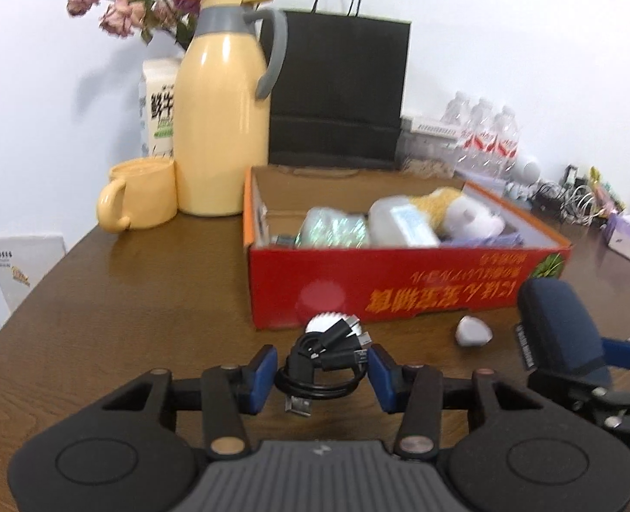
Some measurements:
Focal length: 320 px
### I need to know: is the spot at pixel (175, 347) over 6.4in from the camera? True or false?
True.

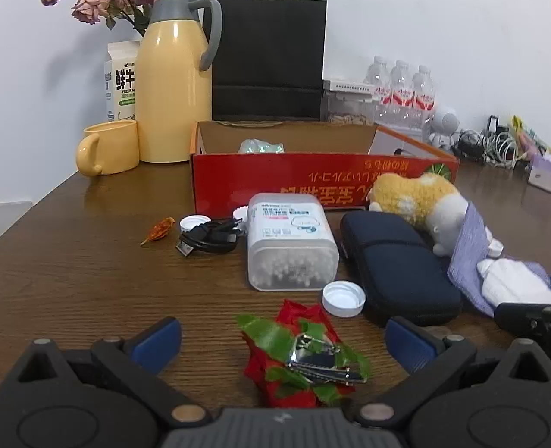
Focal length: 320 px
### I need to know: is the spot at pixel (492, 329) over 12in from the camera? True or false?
False.

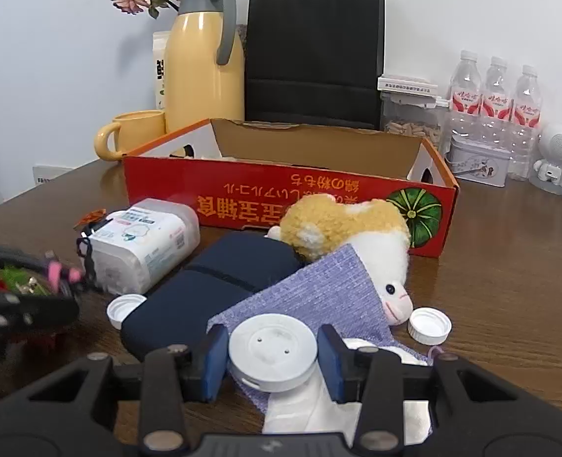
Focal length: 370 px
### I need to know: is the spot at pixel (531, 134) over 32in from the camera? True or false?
False.

